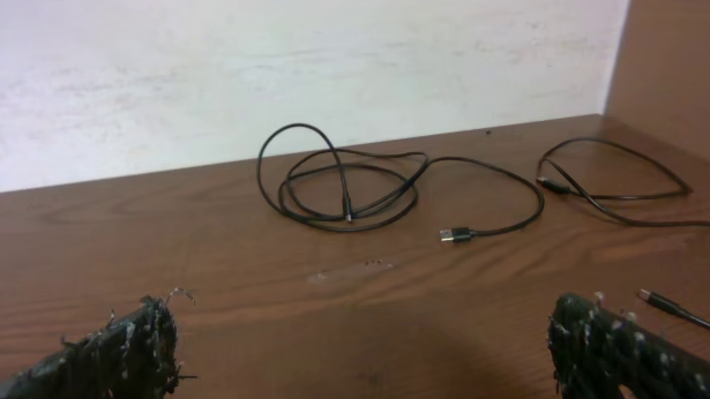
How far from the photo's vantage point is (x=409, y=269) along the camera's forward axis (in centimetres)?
36.0

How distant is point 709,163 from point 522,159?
23.7 centimetres

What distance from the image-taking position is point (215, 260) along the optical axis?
389 mm

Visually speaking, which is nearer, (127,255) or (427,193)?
(127,255)

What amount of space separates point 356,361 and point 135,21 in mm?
489

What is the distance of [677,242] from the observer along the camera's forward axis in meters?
0.367

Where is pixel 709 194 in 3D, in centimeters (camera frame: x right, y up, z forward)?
(41.5, 0.6, 43.3)

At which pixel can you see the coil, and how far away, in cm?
(349, 181), 51.9 cm

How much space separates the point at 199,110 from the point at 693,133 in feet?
2.302

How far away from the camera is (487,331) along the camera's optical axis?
0.292m

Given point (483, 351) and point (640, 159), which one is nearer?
point (483, 351)

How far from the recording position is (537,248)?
375 millimetres

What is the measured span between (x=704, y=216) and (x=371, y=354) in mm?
397

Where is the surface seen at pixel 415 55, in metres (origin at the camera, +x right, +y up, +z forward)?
(0.090, 0.216, 0.560)

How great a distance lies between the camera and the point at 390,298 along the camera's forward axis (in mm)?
331

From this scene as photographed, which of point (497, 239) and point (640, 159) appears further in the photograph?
point (640, 159)

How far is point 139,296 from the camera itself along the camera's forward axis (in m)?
0.350

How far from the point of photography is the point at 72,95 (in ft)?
1.647
